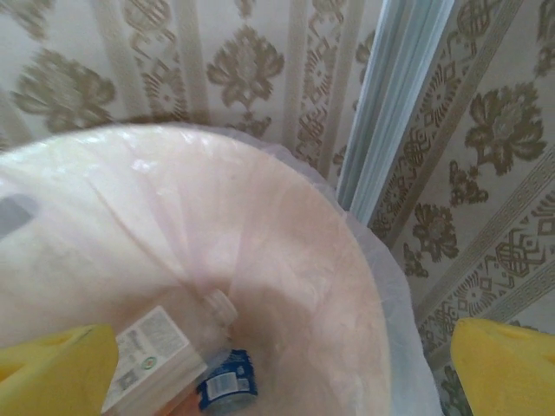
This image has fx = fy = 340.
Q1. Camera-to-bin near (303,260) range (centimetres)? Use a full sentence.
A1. The bin near (303,260) is at a depth of 23.3 cm.

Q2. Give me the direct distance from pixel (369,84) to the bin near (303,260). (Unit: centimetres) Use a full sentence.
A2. The Euclidean distance from pixel (369,84) to the bin near (303,260) measures 20.9 cm.

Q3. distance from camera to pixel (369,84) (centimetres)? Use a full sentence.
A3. In camera coordinates, pixel (369,84) has a depth of 34.3 cm.

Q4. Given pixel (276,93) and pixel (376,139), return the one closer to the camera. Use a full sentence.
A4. Comparing pixel (276,93) with pixel (376,139), the nearer to the camera is pixel (276,93).

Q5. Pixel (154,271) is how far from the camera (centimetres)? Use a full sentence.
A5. Measured from the camera, pixel (154,271) is 32.2 cm away.

